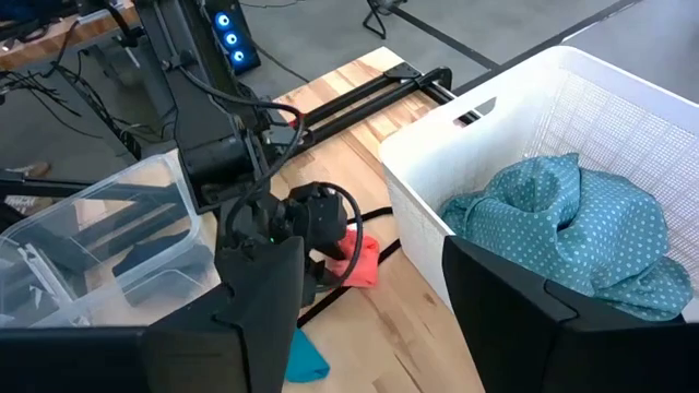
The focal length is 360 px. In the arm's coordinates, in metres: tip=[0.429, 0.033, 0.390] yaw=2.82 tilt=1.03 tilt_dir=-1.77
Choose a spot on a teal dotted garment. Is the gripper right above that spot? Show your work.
Teal dotted garment: at (559, 216)
Where the gripper would land: below the image
Gap right in the image ≈ 0.144 m
Gap up in the image ≈ 0.128 m
Image right, in the arm's axes = (cos(yaw), sin(yaw)) = (cos(2.82), sin(2.82)) = (-0.949, 0.316)
Image up, in the arm's axes = (-sin(yaw), cos(yaw)) = (-0.316, -0.949)
Move = gap right × image right + gap up × image up = 0.144 × (-0.949, 0.316) + 0.128 × (-0.316, -0.949) = (-0.177, -0.076) m
New position = tip + move = (0.429, 0.033) + (-0.177, -0.076) = (0.252, -0.043) m
Length of the move = √((-0.177)² + (-0.076)²) = 0.193 m
Lined up (within 0.02 m)? 0.193 ≥ 0.02, so no
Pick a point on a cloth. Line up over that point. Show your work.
Cloth: at (307, 369)
Where the gripper would land: below the image
Gap right in the image ≈ -0.141 m
Gap up in the image ≈ 0.045 m
Image right, in the arm's axes = (cos(yaw), sin(yaw)) = (cos(2.82), sin(2.82)) = (-0.949, 0.316)
Image up, in the arm's axes = (-sin(yaw), cos(yaw)) = (-0.316, -0.949)
Move = gap right × image right + gap up × image up = -0.141 × (-0.949, 0.316) + 0.045 × (-0.316, -0.949) = (0.120, -0.087) m
New position = tip + move = (0.429, 0.033) + (0.120, -0.087) = (0.549, -0.054) m
Length of the move = √(0.120² + (-0.087)²) = 0.148 m
Lined up already (within 0.02 m)? 0.148 ≥ 0.02, so no
